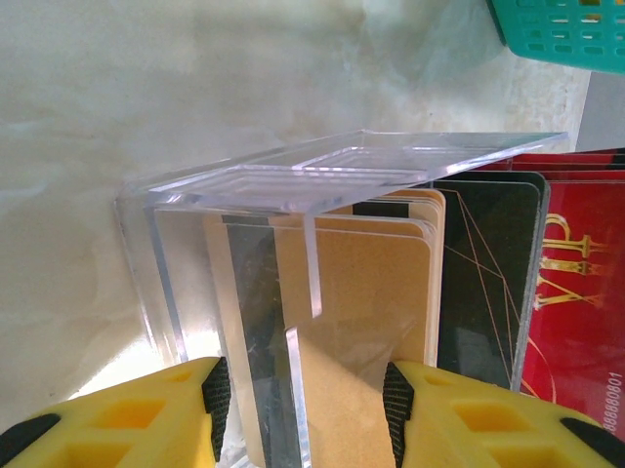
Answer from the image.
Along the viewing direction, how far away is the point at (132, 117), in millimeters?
88 mm.
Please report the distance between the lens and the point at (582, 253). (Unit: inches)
4.3 in.
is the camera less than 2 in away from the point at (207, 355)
Nope.
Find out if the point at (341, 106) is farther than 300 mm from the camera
Nope.
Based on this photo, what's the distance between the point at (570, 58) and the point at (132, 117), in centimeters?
21.9 cm.
